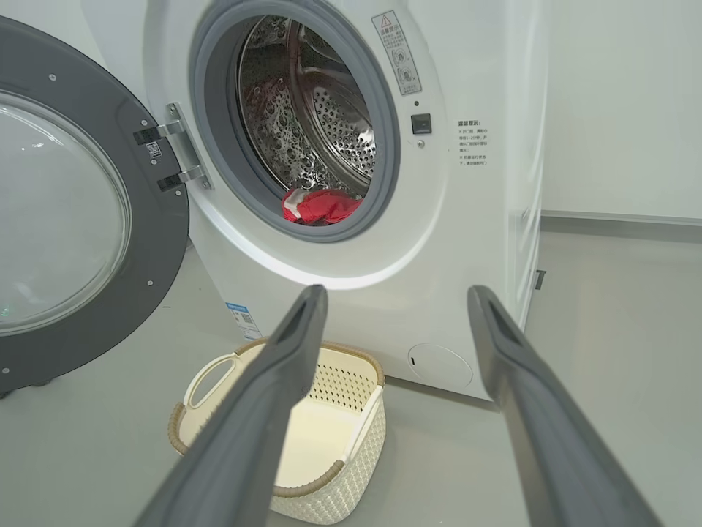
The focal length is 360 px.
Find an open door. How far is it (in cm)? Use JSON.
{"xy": [156, 241], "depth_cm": 51.7}
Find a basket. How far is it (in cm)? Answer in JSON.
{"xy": [346, 454], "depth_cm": 39.1}
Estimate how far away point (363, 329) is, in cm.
57.8
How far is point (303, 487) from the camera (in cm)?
38.0
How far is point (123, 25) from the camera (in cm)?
44.3
